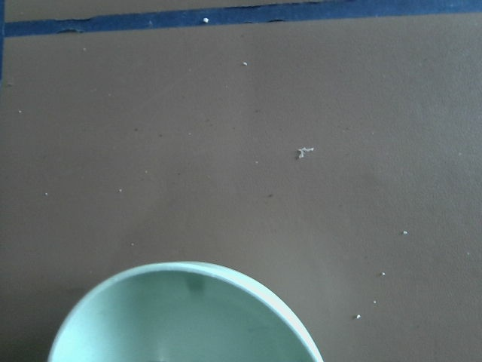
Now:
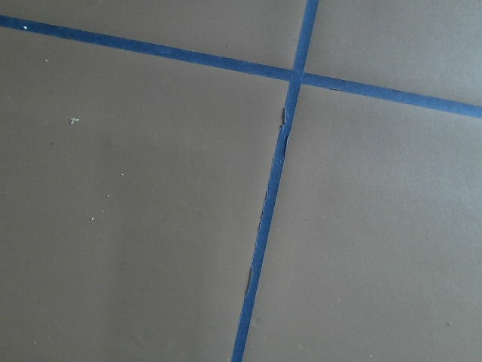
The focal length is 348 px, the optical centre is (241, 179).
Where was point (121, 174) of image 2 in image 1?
[402, 231]
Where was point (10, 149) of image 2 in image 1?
[204, 215]
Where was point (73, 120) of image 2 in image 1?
[303, 151]
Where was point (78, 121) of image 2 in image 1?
[312, 150]
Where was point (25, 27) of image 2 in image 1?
[205, 20]
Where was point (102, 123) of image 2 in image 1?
[354, 147]
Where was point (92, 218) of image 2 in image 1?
[358, 315]
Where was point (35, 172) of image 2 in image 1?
[247, 246]
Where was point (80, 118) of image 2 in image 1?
[315, 145]
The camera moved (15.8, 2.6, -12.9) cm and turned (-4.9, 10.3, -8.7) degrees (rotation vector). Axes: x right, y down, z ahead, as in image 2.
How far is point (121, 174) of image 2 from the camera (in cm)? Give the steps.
Match in image 1: (402, 231)
Lens distortion: small
Without the rotation = (402, 231) rotated by (4.9, -10.3, 8.7) degrees = (323, 216)
Shift in x = 323 - 121 = 202 px
Pixels from centre = 323 - 241 = 82 px
Depth = (focal length · move right - pixels from centre · move ahead) / shift = (348 · 15.8 - 82 · (-12.9)) / 202 = (5498.4 - (-1057.8)) / 202 = 6556.2 / 202 = 32.5 cm
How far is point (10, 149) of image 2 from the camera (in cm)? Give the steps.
Match in image 1: (204, 215)
Lens distortion: small
Without the rotation = (204, 215) rotated by (4.9, -10.3, 8.7) degrees = (136, 175)
Shift in x = 136 - 10 = 126 px
Pixels from centre = 136 - 241 = -105 px
Depth = (focal length · move right - pixels from centre · move ahead) / shift = (348 · 15.8 - (-105) · (-12.9)) / 126 = (5498.4 - 1354.5) / 126 = 4143.9 / 126 = 32.9 cm
